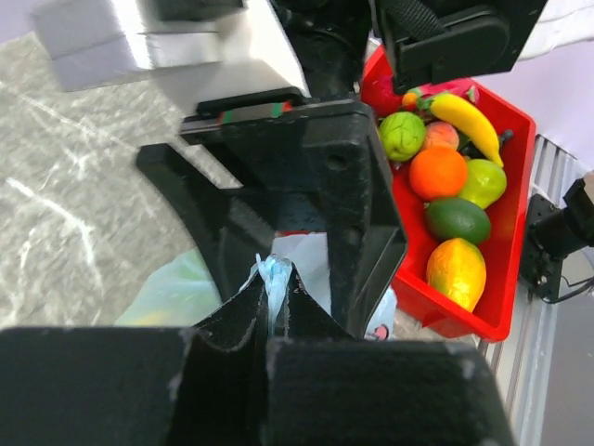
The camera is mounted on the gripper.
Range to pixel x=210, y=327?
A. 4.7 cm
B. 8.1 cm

B

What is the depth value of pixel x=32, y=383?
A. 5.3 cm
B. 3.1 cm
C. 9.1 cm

B

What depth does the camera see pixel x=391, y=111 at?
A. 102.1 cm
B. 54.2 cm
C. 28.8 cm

B

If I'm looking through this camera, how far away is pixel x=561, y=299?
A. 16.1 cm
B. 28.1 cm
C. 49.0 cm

C

